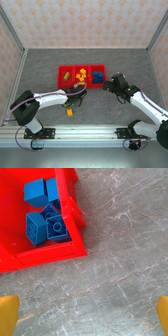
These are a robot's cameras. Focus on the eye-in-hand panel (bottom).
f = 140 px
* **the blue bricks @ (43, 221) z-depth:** 21.4 cm
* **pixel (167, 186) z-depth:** 19.7 cm
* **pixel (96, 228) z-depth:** 22.4 cm
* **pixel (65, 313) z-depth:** 22.2 cm
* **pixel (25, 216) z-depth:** 25.4 cm
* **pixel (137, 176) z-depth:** 21.4 cm
